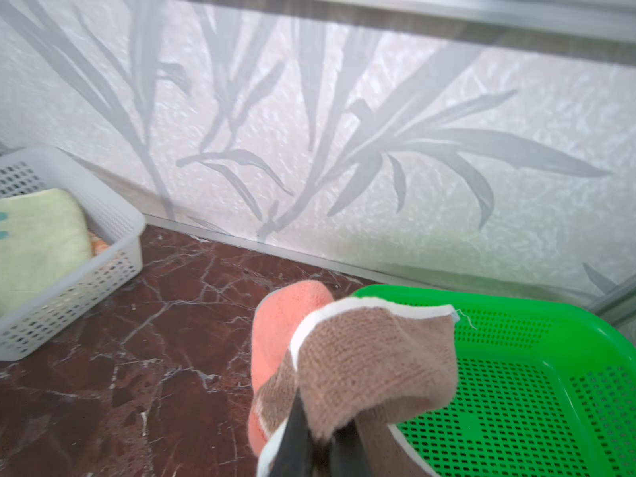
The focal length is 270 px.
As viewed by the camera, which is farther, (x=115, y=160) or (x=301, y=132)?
(x=115, y=160)

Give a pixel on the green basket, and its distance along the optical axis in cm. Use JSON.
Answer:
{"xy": [606, 351], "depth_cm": 34.7}

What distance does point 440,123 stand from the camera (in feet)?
1.075

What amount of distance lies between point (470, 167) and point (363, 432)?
367mm

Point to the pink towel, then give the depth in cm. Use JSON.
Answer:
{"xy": [375, 363], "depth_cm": 7.8}

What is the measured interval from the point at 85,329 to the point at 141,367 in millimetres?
115

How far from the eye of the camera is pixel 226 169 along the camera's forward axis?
1.501 ft

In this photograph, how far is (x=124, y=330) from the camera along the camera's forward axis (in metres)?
0.411

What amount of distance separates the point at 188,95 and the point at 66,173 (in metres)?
0.327

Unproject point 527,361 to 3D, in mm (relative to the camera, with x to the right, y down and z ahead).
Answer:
(322, 177, 412)

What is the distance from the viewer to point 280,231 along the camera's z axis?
0.528 meters

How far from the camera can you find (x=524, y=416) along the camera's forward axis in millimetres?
364

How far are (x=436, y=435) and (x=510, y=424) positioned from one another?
0.106 metres

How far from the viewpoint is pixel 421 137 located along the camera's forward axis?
344 millimetres

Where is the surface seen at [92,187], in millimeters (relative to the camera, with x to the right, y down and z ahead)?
(-390, -82, 464)

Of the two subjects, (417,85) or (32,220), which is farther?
(32,220)

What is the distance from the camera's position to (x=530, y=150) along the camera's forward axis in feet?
1.060

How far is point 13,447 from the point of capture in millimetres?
315

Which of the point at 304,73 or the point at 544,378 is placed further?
the point at 544,378
